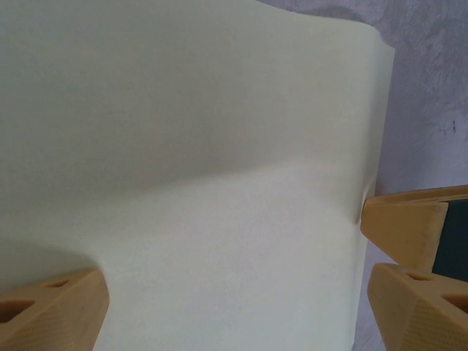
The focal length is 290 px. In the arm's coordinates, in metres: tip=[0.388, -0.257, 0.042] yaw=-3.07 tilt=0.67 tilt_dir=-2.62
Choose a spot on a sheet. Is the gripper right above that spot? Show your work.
Sheet: pixel (220, 183)
Where the gripper would land: (198, 250)
Error right in the image ≈ 0.010 m
Error up in the image ≈ 0.026 m
Image right, in the arm's axes = (cos(yaw), sin(yaw)) = (cos(-3.07), sin(-3.07)) = (-0.997, -0.072)
Image up, in the arm's axes = (-sin(yaw), cos(yaw)) = (0.072, -0.997)
Move = error right * image right + error up * image up = 0.010 * (-0.997, -0.072) + 0.026 * (0.072, -0.997) = (-0.008, -0.027) m
Goal = tip + move = (0.388, -0.257) + (-0.008, -0.027) = (0.380, -0.284) m
Distance to move = sqrt((-0.008)^2 + (-0.027)^2) = 0.028 m
Lined up (within 0.02 m)? 0.028 >= 0.02, so no
